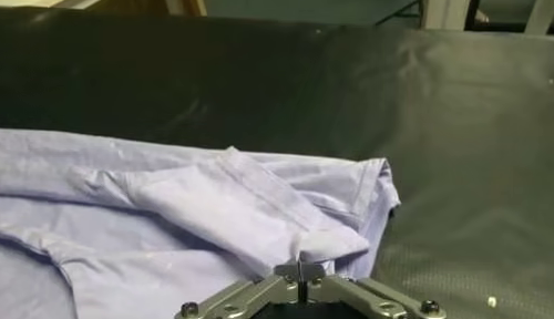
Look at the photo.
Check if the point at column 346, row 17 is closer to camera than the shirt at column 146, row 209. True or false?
false
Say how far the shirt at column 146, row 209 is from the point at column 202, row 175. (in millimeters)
54mm
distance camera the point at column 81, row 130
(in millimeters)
417mm
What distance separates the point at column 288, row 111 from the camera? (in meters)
0.398m
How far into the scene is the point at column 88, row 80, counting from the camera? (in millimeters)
504mm
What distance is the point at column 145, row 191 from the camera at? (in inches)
11.3in
